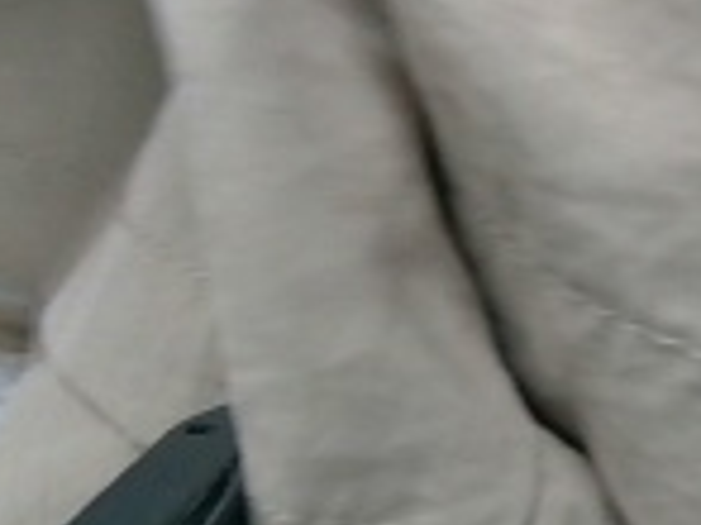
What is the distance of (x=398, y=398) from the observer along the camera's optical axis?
0.256ft

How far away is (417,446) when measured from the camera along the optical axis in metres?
0.078

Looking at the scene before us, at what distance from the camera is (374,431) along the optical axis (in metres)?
0.078

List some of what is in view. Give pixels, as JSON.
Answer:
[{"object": "beige garment", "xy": [674, 288]}]

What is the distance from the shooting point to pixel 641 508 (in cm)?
8.1

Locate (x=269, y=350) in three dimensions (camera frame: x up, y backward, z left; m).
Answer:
(-0.007, -0.079, 0.005)

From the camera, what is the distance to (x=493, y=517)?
7.8cm

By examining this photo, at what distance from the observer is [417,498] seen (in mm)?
78

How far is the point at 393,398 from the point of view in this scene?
0.078 metres

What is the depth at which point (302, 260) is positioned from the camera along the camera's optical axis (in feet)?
0.260
